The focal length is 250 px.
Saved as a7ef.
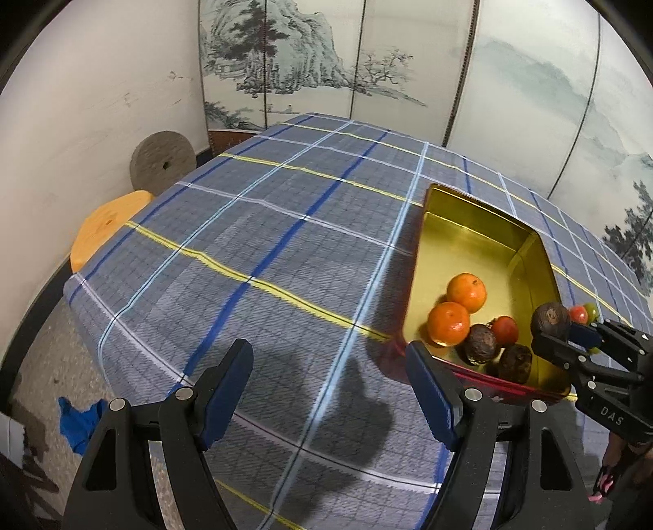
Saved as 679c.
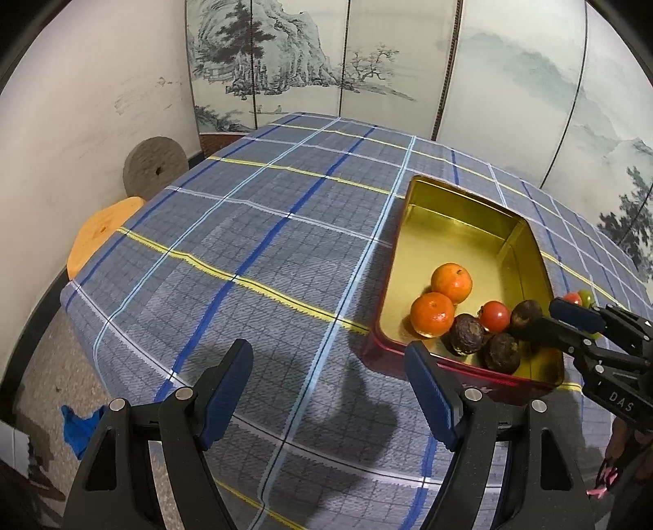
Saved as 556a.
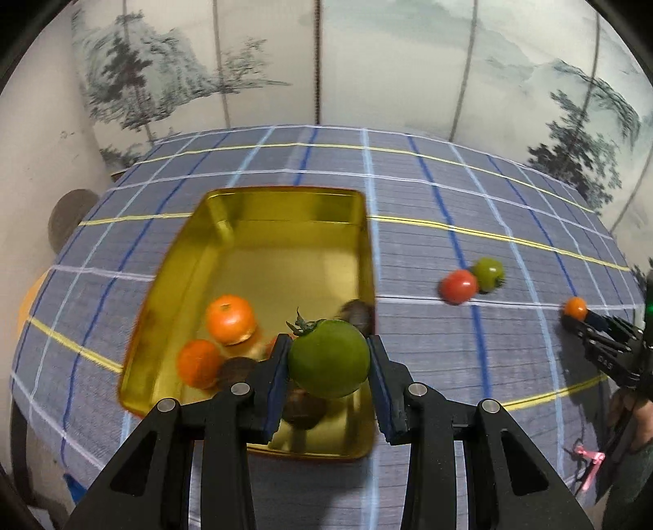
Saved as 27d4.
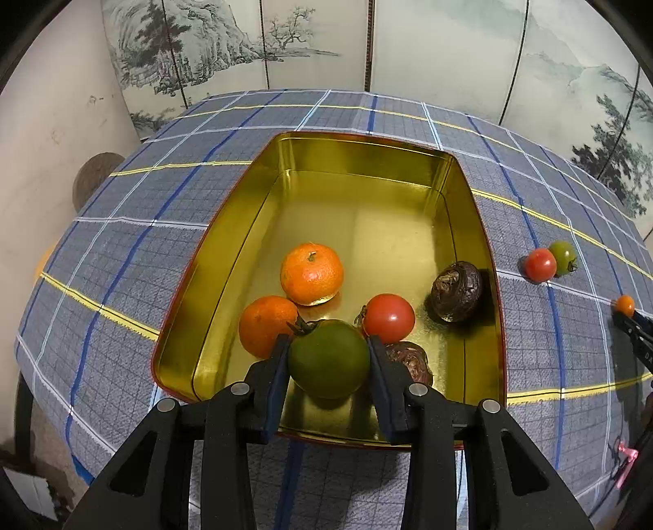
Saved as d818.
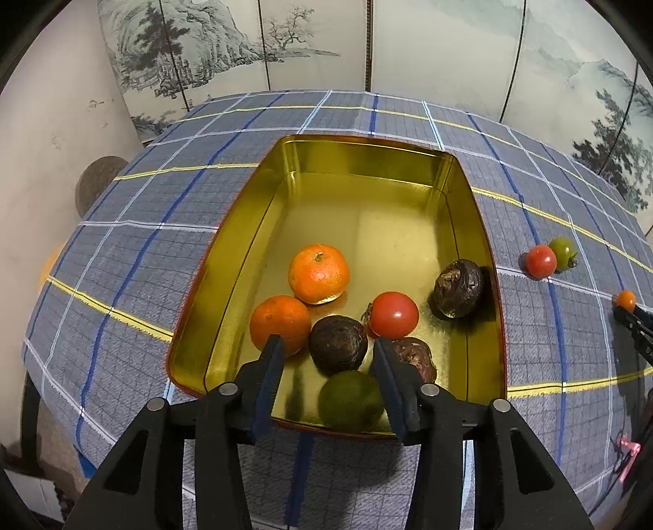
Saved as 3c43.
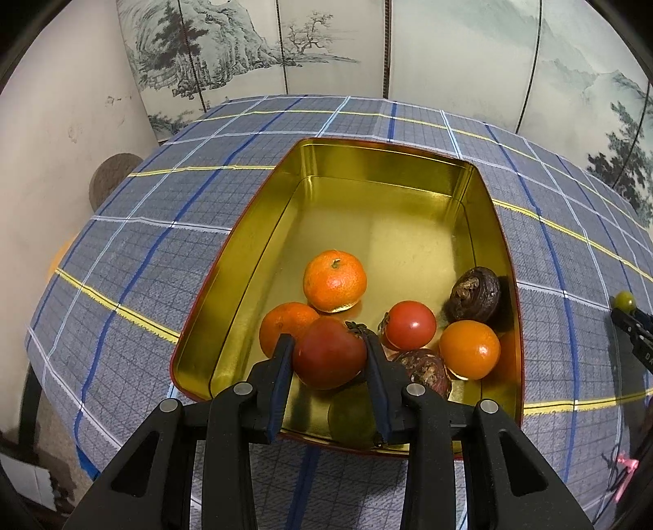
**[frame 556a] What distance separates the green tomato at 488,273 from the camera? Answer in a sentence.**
The green tomato at 488,273 sits about 210 millimeters away.

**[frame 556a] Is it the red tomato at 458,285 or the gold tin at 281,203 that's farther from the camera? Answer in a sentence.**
That's the gold tin.

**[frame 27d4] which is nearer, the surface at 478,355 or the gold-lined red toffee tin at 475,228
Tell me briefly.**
Should be the surface at 478,355.

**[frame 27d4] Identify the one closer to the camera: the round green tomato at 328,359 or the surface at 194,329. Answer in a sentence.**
The round green tomato at 328,359 is nearer the lens.

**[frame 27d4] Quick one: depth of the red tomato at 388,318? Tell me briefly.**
About 135 millimeters.

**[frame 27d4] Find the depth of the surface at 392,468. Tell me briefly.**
Roughly 110 millimeters from the viewpoint.

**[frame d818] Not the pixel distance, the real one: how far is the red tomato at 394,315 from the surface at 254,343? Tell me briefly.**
Approximately 84 millimeters.

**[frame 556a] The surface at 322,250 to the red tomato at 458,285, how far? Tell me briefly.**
roughly 139 millimeters

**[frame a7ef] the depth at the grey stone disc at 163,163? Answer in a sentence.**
The camera is 1141 millimeters from the grey stone disc at 163,163.

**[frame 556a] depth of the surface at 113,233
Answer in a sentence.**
I'd say 283 millimeters.

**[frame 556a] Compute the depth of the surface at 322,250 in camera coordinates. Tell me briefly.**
Maybe 257 millimeters.

